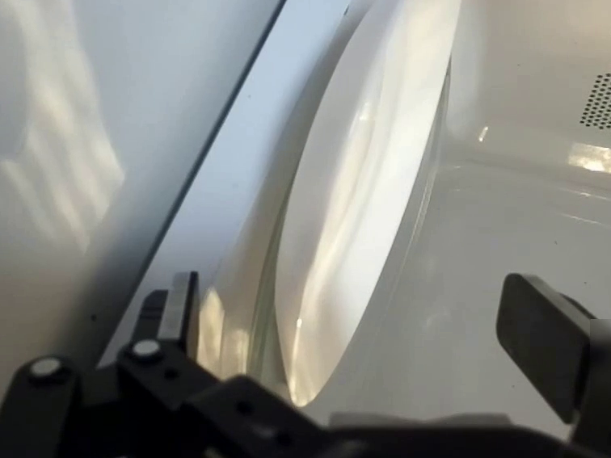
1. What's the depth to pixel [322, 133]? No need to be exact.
8 inches
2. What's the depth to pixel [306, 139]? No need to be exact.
9 inches
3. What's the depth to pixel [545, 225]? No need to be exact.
18 inches
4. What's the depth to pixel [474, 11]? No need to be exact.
13 inches
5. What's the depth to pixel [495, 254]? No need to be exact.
18 inches
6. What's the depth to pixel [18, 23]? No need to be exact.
5 inches
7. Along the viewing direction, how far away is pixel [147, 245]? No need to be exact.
9 inches
